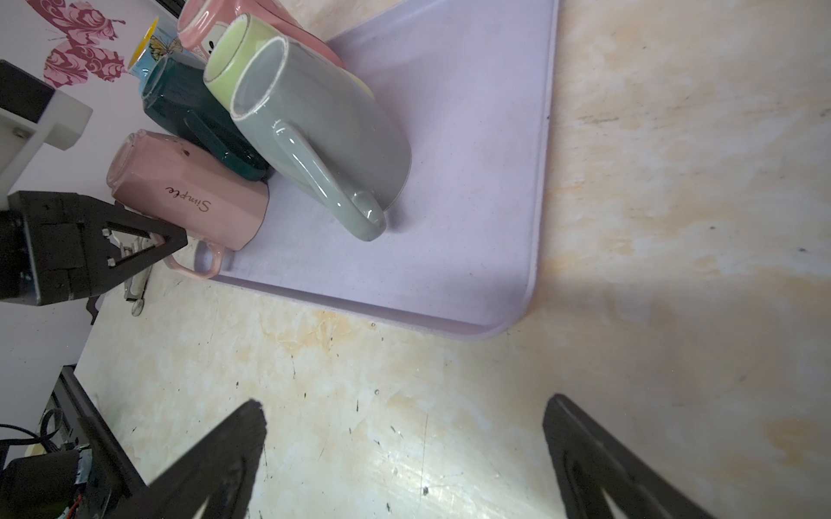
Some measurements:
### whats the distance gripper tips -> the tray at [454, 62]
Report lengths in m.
I estimate 0.239 m.

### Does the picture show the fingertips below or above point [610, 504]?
The fingertips appear above point [610, 504] in the picture.

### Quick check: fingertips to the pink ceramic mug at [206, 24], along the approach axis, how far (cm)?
The pink ceramic mug at [206, 24]: 22.1 cm.

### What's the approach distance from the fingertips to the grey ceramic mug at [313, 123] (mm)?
Around 111 mm to go.

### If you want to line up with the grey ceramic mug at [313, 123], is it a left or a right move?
Easy: left.

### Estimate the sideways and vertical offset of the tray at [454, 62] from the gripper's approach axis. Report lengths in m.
To center the tray at [454, 62] on the tool axis, the gripper moves 0.037 m to the right and 0.109 m up.

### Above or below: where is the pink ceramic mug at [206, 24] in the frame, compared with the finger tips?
In the frame, the pink ceramic mug at [206, 24] is above the finger tips.

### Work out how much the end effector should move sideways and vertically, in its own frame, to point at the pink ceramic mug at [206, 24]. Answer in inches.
Move the gripper 6.4 in to the left and 5.3 in up.

